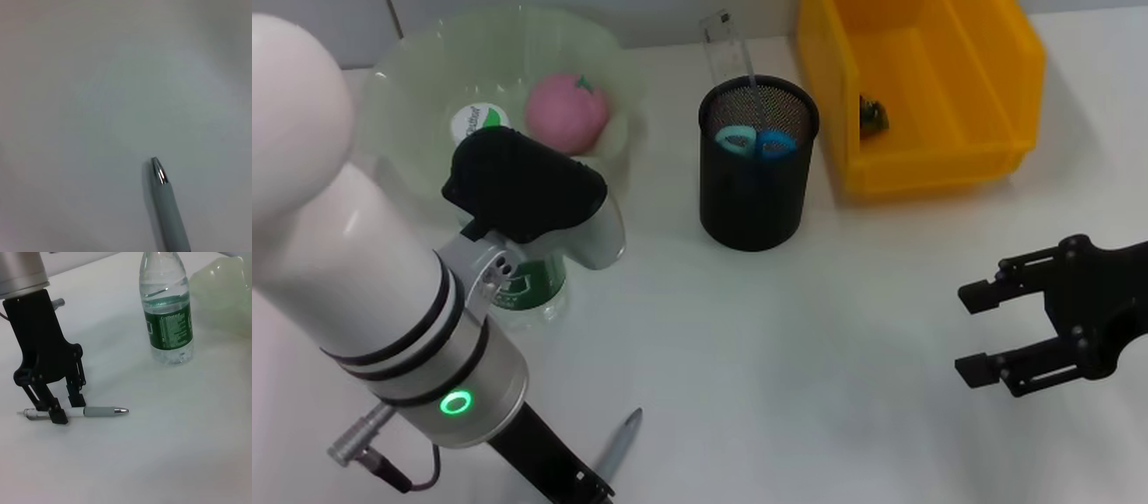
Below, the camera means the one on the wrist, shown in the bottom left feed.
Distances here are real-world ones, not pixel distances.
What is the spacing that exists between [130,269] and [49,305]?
470 mm

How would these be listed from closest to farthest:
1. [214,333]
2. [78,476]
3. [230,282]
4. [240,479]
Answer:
[240,479] < [78,476] < [214,333] < [230,282]

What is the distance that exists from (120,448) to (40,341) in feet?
0.460

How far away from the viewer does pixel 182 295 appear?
0.376m

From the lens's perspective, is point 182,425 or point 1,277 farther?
point 182,425

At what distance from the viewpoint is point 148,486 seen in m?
0.301

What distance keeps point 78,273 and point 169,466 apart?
625 millimetres

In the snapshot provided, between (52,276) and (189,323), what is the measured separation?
534 millimetres

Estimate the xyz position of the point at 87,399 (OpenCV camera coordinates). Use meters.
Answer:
(-0.050, 0.029, 0.417)

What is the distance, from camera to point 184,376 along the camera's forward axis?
1.356 ft

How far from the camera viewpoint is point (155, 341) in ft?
1.363

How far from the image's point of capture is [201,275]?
1.714 ft

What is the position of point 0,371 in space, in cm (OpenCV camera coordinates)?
(-20.1, -1.1, 52.0)

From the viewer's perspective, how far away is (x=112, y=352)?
1.618 ft

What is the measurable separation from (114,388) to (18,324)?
6.00 inches

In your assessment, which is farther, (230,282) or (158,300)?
(230,282)

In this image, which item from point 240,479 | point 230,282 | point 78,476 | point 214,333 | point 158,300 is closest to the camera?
point 240,479

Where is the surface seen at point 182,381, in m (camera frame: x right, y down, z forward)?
(0.072, 0.005, 0.405)

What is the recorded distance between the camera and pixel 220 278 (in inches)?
21.01

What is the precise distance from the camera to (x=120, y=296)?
0.646 metres

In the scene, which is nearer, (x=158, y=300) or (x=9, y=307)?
(x=9, y=307)

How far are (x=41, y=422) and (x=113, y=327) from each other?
224 mm

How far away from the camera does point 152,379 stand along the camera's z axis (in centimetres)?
42.2
